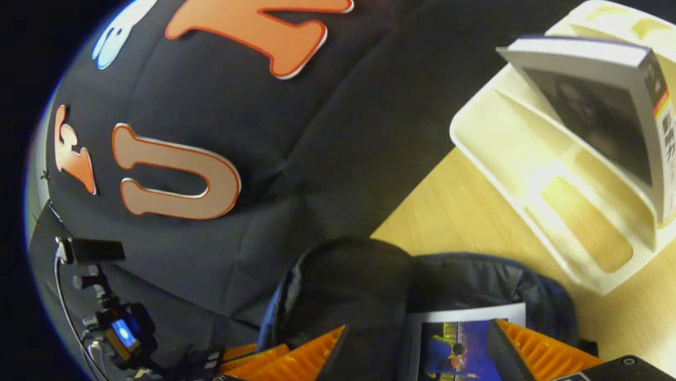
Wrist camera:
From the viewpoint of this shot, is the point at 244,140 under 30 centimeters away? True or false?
false

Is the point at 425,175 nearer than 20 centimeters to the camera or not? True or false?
false

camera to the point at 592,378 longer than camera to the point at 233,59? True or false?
false

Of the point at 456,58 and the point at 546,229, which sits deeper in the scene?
the point at 456,58

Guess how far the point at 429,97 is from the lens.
roughly 43.2 centimeters

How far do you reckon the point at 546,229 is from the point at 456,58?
roughly 34.6 centimeters

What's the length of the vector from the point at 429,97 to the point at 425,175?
roughly 21.1 centimeters

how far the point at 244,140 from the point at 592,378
roughly 52.1 centimeters

